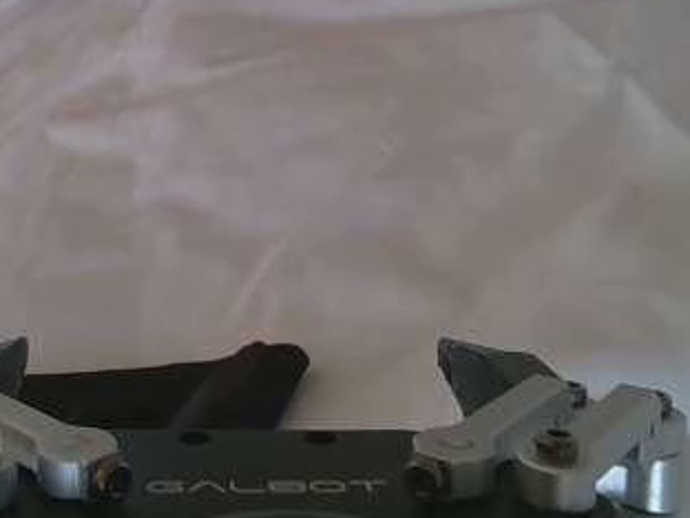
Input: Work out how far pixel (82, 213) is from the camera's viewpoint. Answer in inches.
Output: 19.8 in.
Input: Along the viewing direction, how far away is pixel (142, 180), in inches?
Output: 19.9 in.
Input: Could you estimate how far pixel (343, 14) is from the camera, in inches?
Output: 22.4 in.
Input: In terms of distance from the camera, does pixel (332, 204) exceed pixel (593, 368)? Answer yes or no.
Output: Yes.
